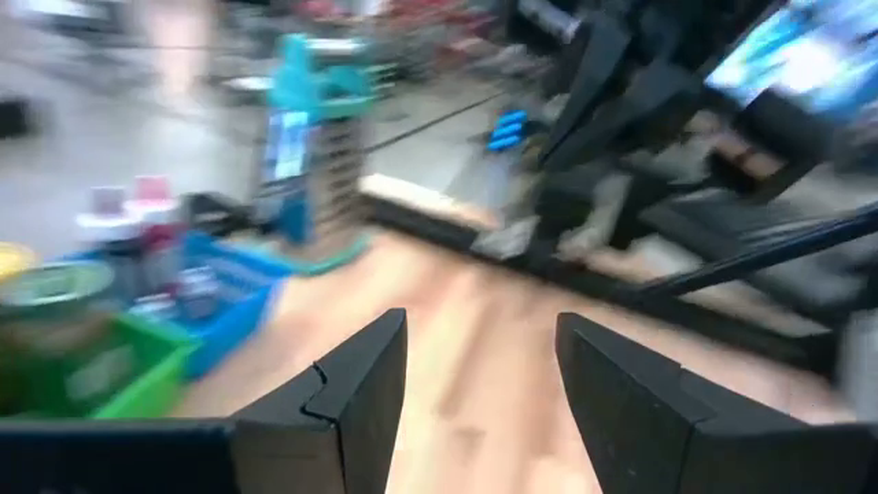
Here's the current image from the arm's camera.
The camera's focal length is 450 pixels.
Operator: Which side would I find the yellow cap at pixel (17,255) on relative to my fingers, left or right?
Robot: left
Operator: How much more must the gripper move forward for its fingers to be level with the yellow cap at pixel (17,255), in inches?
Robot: 6.2in
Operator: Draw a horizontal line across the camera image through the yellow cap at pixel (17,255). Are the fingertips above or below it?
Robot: below
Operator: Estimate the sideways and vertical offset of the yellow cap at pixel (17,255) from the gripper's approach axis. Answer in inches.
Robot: 10.8in left; 1.6in down
